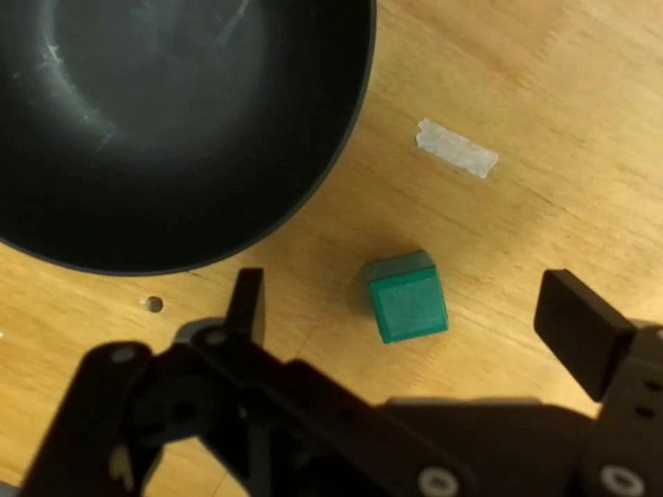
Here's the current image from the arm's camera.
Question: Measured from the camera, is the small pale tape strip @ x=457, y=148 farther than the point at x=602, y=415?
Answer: yes

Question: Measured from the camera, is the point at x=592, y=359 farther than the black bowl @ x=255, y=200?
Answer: no

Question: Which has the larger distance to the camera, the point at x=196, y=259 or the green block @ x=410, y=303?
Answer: green block @ x=410, y=303

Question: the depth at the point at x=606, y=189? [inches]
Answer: 9.9

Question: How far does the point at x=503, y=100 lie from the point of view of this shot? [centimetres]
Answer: 23.6

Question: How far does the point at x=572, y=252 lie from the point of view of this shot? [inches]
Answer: 10.2

